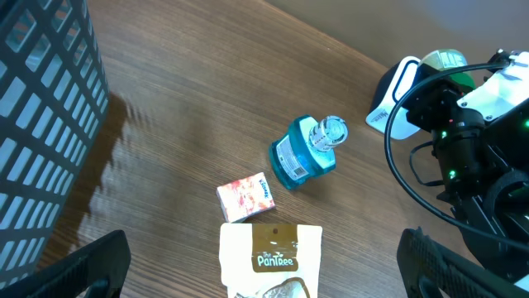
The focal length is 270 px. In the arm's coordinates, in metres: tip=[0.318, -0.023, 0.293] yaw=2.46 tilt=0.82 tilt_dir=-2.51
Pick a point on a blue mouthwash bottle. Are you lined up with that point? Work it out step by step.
Blue mouthwash bottle: pixel (302, 152)
Where the gripper would land, going straight down: (206, 241)
Offset right in the image: about 0.096 m
Offset up in the image: about 0.100 m
Image right, in the arm's axes = (cos(yaw), sin(yaw)) = (cos(2.46), sin(2.46)) = (-0.777, 0.630)
Image up, in the arm's axes = (-sin(yaw), cos(yaw)) = (-0.630, -0.777)
Move = offset right * image right + offset up * image up = 0.096 * (-0.777, 0.630) + 0.100 * (-0.630, -0.777) = (-0.138, -0.017) m
Goal = tip + move = (0.318, -0.023) + (-0.138, -0.017) = (0.180, -0.040) m
Distance to move = sqrt((-0.138)^2 + (-0.017)^2) = 0.139 m
Lined up (within 0.02 m)? 0.139 >= 0.02, so no
